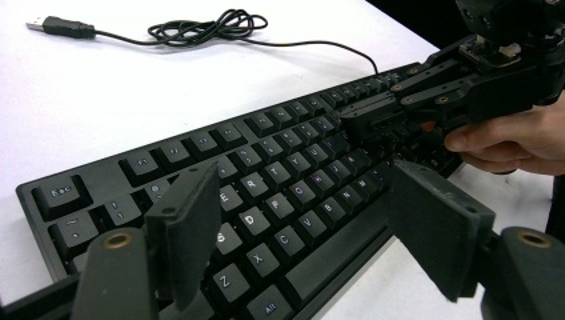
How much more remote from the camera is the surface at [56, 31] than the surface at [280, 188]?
2.2in
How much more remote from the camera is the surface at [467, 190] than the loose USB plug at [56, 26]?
1.5in
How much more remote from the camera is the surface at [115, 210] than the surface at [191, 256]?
2.4in
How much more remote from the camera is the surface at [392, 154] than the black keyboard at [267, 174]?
2.3in
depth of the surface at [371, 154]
8.8in
